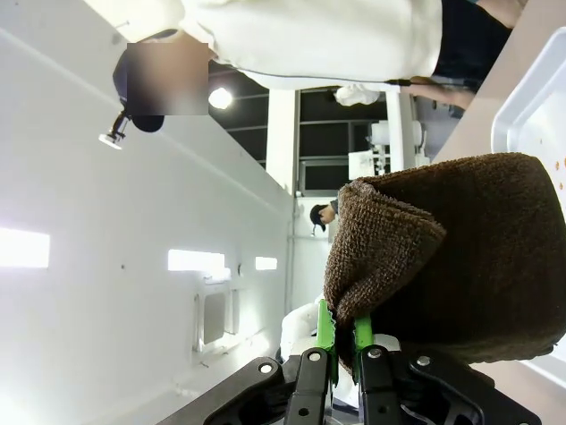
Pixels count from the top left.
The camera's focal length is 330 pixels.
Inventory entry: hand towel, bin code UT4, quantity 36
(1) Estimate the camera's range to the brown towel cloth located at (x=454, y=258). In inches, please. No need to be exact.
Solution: About 5 inches.
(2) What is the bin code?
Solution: UT4
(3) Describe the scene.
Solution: A black gripper with green-tipped fingers holds a brown towel above a table with a white tray. A person in a white top and dark cap stands nearby, and another person in a dark cap is farther back. The room has white surfaces and bright lights, and the view is turned sideways.
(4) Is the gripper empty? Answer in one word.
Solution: No
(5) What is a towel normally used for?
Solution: Drying or wiping things
